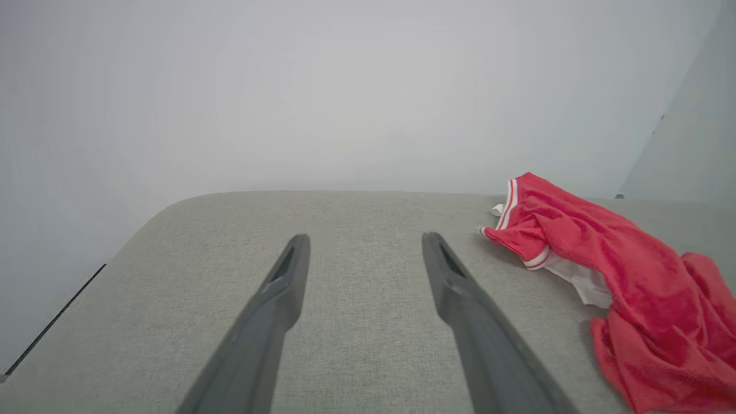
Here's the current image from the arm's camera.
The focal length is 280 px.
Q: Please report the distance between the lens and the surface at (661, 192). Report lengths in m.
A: Around 0.731 meters.
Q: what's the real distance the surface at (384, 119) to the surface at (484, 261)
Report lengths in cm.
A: Close to 34.4 centimeters.
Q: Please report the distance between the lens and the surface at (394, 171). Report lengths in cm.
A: I'd estimate 61.3 centimeters.
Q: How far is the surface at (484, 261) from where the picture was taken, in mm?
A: Roughly 320 millimeters.
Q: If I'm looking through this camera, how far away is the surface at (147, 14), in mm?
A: 427 millimeters, roughly.
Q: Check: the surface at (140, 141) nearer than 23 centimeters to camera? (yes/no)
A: No.
